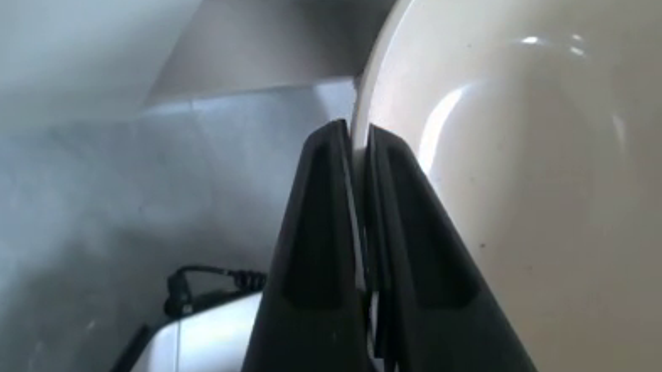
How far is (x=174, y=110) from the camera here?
0.889 metres

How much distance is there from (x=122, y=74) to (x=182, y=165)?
30.9cm

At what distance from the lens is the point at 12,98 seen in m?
0.554

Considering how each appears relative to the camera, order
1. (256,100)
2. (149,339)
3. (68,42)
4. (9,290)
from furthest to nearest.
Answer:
(256,100)
(9,290)
(149,339)
(68,42)

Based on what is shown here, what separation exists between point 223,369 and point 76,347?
28.0 cm

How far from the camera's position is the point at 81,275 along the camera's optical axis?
771mm

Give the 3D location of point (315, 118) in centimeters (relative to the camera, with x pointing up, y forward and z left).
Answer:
(12.6, 102.0, 2.9)

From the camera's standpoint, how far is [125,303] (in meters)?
0.793

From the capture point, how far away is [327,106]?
103.9 centimetres

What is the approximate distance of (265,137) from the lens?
3.164ft

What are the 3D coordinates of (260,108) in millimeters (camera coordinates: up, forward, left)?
(139, 972, 127)

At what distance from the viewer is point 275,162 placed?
0.963 m

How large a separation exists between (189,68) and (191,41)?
4.0cm

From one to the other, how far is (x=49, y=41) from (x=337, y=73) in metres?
0.503

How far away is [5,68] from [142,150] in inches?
14.93

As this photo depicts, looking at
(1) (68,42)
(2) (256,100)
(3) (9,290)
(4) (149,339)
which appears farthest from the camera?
(2) (256,100)

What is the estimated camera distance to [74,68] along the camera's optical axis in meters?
0.523

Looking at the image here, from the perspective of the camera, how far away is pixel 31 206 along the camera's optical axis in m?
0.756

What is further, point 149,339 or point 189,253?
point 189,253

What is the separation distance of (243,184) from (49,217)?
30.3cm

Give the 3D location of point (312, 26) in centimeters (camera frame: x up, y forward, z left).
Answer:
(25.8, 87.2, 3.0)

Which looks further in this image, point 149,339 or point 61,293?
point 61,293
